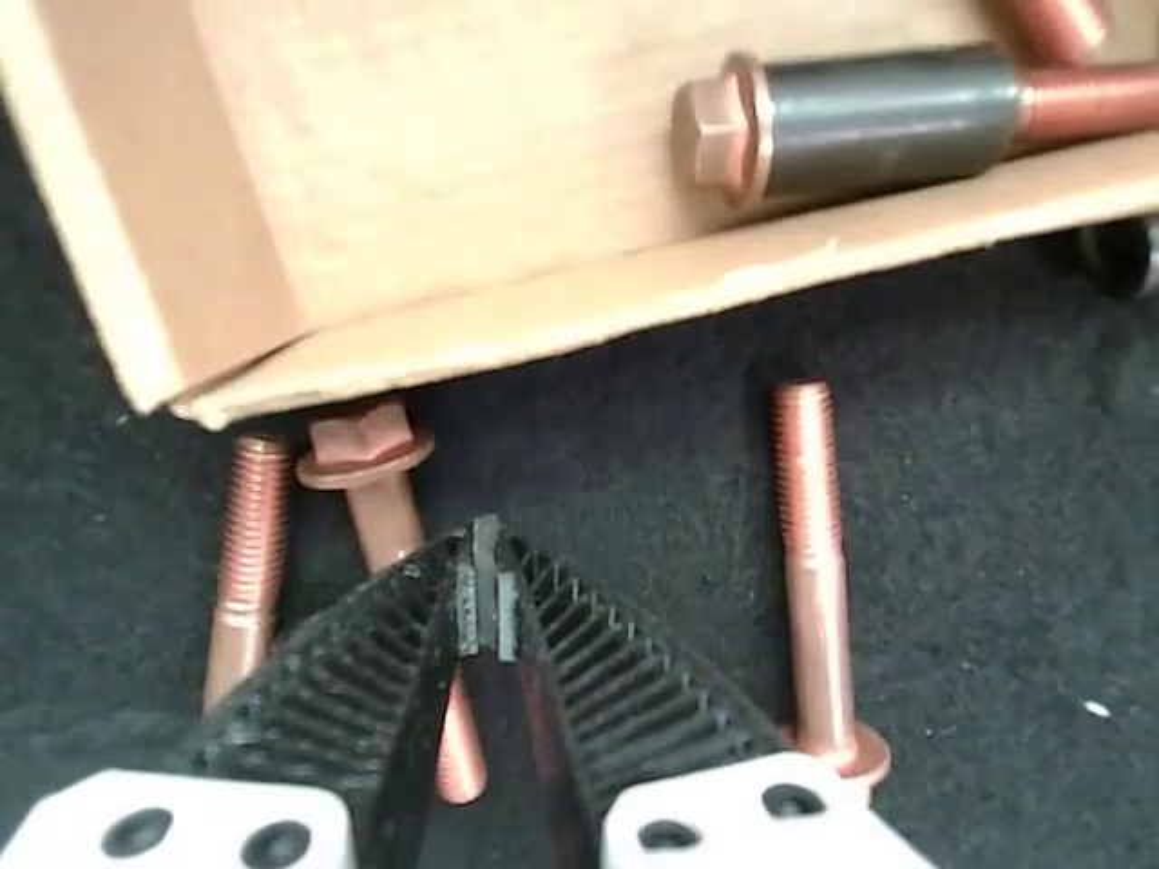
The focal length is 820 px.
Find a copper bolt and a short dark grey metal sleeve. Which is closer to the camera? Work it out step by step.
Copper bolt: at (247, 574), depth ≈ 14.0 cm
Short dark grey metal sleeve: at (888, 122), depth ≈ 11.8 cm
Comparison: 11.8 < 14.0
Answer: short dark grey metal sleeve
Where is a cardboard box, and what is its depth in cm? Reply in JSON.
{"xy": [316, 200], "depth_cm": 13.7}
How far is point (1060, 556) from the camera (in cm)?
14.5
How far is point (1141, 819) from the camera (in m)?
0.151
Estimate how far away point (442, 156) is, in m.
0.137
